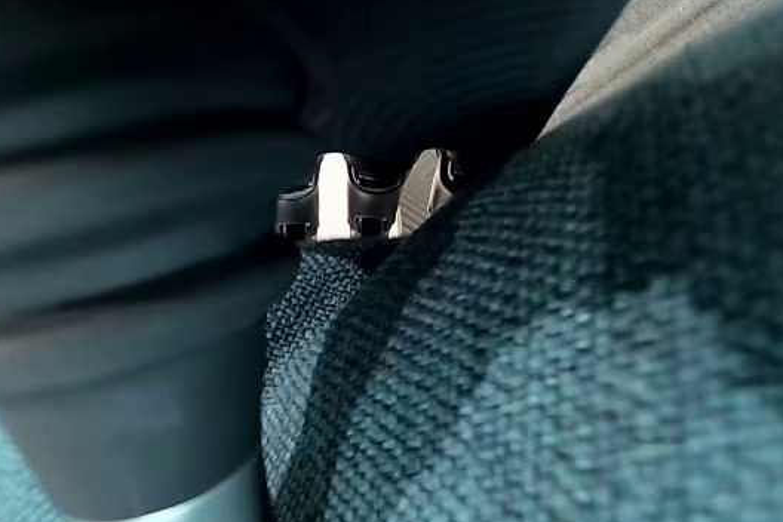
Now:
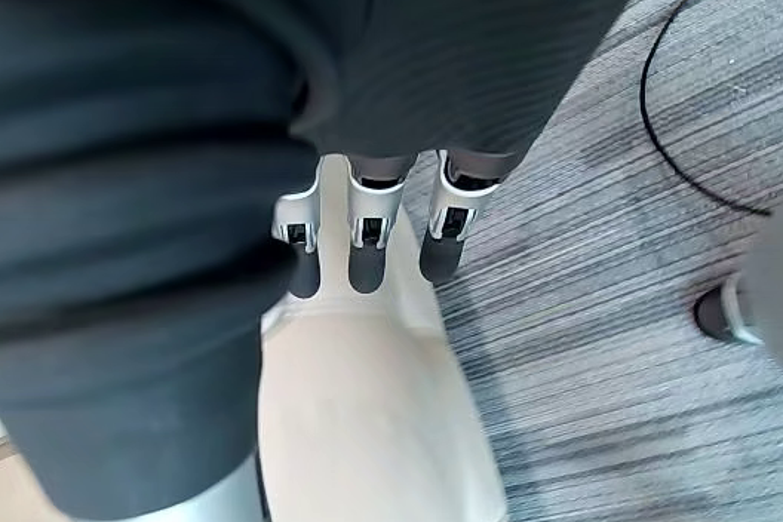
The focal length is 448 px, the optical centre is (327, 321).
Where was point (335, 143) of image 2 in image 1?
on the gripper
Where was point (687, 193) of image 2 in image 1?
out of view
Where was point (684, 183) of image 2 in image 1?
out of view
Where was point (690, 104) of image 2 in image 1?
out of view
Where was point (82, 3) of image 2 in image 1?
on the gripper
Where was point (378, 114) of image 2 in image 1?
on the gripper
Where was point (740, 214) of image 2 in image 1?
out of view
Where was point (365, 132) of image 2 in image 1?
on the gripper
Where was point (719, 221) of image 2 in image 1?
out of view
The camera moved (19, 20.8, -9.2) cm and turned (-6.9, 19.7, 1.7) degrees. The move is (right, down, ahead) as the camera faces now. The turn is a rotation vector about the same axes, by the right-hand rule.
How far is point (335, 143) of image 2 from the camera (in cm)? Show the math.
In image 1: it moves with the camera, so can't triangulate
Depth by eye ≈ 8.0 cm
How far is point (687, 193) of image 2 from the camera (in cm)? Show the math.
In image 1: out of view, so can't triangulate
Depth by eye ≈ 49.2 cm
